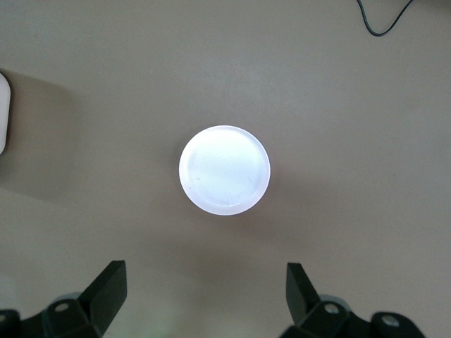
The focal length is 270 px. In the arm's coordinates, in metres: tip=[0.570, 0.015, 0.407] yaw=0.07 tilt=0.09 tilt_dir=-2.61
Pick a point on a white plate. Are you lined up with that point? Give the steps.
White plate: pixel (224, 169)
Going straight down, the gripper lands at: (235, 168)
Error right in the picture ≈ -0.023 m
Error up in the picture ≈ -0.001 m
Picture right, in the arm's axes = (cos(yaw), sin(yaw)) = (cos(0.07), sin(0.07)) = (0.998, 0.070)
Picture up, in the arm's axes = (-sin(yaw), cos(yaw)) = (-0.070, 0.998)
Move = error right × picture right + error up × picture up = -0.023 × (0.998, 0.070) + (-0.001) × (-0.070, 0.998) = (-0.023, -0.003) m
Target = tip + move = (0.570, 0.015) + (-0.023, -0.003) = (0.547, 0.012) m
Distance to move = √((-0.023)² + (-0.003)²) = 0.023 m
Lined up (within 0.02 m)? 0.023 ≥ 0.02, so no
